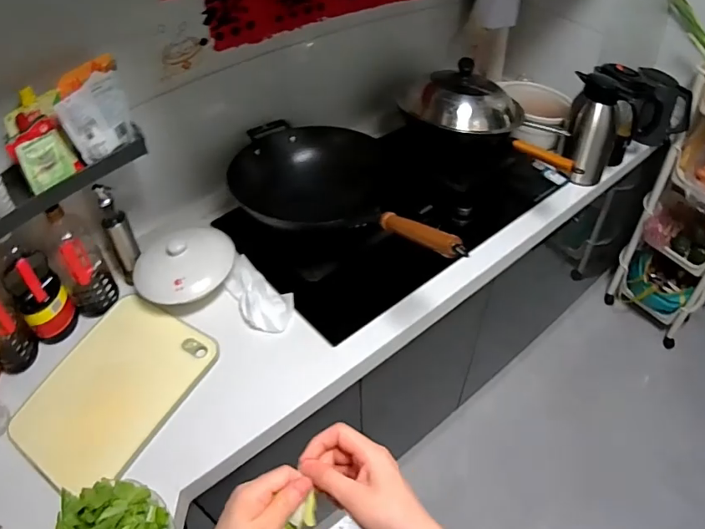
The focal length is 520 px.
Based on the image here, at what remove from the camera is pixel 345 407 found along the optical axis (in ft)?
3.212

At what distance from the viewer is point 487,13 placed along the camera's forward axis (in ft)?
4.157

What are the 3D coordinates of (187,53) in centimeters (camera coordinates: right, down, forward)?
(-31.1, -40.4, 88.3)

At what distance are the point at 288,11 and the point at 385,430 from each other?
3.310ft

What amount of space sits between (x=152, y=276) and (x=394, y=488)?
0.676 meters

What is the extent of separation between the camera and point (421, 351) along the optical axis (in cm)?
107.7

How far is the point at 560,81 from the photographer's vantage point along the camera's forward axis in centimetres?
143.1

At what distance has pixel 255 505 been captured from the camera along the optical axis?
38.5 cm

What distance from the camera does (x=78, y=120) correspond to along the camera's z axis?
0.718 meters

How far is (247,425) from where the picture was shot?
785mm

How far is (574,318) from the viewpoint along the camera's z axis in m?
1.843

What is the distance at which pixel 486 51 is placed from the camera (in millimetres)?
1387

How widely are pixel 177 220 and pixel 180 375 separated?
424mm

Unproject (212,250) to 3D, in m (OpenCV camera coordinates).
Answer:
(-0.262, -0.029, 0.944)

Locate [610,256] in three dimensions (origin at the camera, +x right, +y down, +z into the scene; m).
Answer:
(1.045, -0.055, 1.914)
